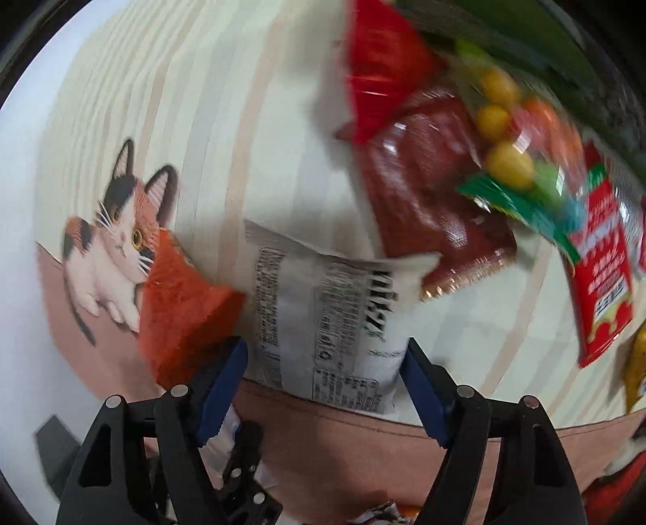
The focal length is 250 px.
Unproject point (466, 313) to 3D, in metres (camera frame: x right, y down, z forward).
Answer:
(0.074, 0.021, 0.110)

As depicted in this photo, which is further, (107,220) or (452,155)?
(107,220)

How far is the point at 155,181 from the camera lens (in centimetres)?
13.0

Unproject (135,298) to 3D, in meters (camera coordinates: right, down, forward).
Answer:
(-0.141, 0.021, 0.152)

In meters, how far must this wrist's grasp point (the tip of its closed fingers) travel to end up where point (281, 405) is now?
0.06

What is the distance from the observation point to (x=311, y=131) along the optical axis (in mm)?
106

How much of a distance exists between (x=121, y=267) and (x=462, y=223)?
0.728ft

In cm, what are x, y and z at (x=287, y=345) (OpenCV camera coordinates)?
(-1.6, 3.7, 12.1)

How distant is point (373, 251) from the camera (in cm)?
11.0

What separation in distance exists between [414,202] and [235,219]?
0.09 meters

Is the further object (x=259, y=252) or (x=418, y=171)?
(x=259, y=252)

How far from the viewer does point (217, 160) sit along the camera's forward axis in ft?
0.39

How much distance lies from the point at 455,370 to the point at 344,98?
153 mm

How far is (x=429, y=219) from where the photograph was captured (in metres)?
0.10

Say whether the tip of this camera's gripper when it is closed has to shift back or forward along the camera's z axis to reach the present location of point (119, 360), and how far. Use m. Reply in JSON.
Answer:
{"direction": "forward", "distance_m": 0.049}

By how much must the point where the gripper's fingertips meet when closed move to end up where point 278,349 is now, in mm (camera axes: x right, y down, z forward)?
(-23, 5, -4)

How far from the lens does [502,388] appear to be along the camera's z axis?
0.12 metres

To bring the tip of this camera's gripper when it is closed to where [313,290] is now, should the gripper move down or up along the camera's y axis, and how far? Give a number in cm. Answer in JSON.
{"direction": "up", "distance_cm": 2.8}

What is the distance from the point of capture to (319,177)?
0.11 m

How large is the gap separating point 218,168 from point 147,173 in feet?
0.20

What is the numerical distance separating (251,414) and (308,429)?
42mm

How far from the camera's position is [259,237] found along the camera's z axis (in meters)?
0.12

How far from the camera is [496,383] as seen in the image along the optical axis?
0.12 m

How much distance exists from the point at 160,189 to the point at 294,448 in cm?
20.4
